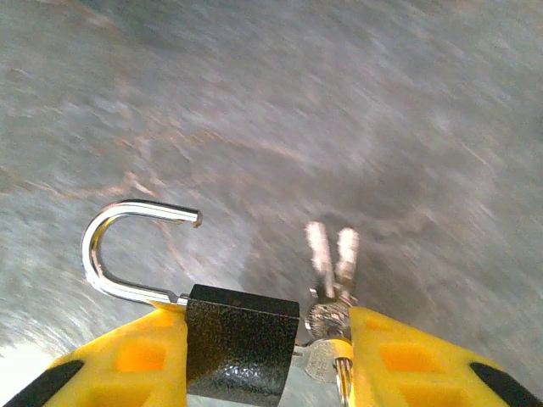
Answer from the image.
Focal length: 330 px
Q: Measure the straight-line distance from the padlock at (242,343) to the key at (321,359). (in centimetres) Answer in a sentence.
A: Measured point to point, the padlock at (242,343) and the key at (321,359) are 2.4 cm apart.
Q: What's the distance to the padlock at (242,343) from the camera position, in centimetres? Answer in a sentence.
A: The distance from the camera to the padlock at (242,343) comes out to 7.8 cm.
Q: Identify whichever of the spot at (290,45) and the key at (321,359) lies farther from the camera. Answer in a sentence.
A: Looking at the spot at (290,45) and the key at (321,359), the one further back is the spot at (290,45).
Q: Please give distance of the spot at (287,312) from the spot at (401,100). (in centimetres) Answer in a sentence.
A: The Euclidean distance from the spot at (287,312) to the spot at (401,100) measures 6.9 cm.
